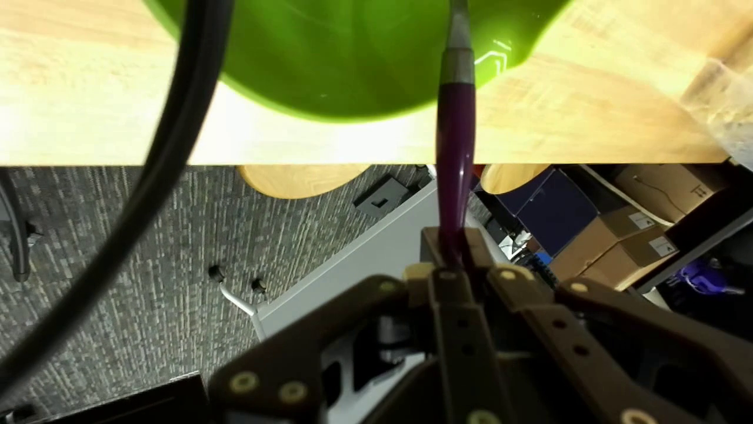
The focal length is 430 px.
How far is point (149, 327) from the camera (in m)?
2.25
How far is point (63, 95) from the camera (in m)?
0.20
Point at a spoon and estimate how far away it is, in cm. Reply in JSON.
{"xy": [456, 136], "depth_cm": 15.2}
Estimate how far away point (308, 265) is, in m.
2.58
